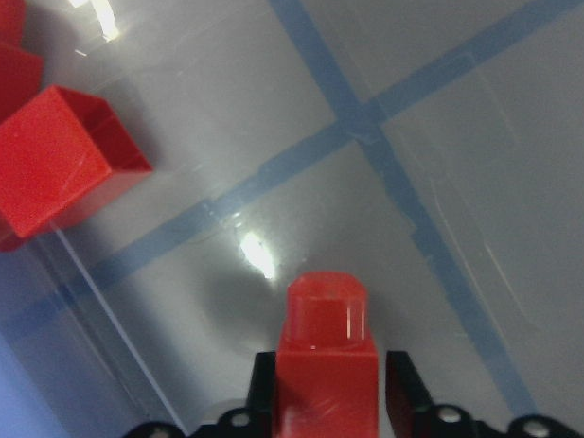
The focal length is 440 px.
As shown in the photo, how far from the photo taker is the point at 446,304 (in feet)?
0.54

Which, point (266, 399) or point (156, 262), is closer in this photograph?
point (266, 399)

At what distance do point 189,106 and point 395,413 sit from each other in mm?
128

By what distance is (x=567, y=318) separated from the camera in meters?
0.16

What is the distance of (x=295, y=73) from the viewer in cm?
15.9

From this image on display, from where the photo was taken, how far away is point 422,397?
0.407ft

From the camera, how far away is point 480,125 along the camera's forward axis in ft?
0.52

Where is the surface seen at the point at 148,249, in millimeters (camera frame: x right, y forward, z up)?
(-55, 169, -12)

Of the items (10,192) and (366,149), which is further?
(366,149)

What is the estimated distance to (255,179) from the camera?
164 millimetres

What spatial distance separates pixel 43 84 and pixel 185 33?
0.185 feet

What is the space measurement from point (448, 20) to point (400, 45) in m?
0.02

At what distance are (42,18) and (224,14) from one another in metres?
0.07

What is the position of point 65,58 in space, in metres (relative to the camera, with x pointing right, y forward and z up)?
(-0.083, 0.162, 0.059)

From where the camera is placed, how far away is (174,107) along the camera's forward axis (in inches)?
6.39

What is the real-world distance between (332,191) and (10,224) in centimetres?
10.5

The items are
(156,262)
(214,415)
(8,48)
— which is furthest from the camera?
(156,262)

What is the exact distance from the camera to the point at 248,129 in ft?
0.53

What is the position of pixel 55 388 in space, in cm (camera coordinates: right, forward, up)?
(-8.2, 15.2, -5.9)

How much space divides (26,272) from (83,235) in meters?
0.02

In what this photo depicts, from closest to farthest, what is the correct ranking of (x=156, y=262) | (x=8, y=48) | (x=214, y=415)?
(x=214, y=415) < (x=8, y=48) < (x=156, y=262)

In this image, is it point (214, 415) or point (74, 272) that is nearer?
point (214, 415)

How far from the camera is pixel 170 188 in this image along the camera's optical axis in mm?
166
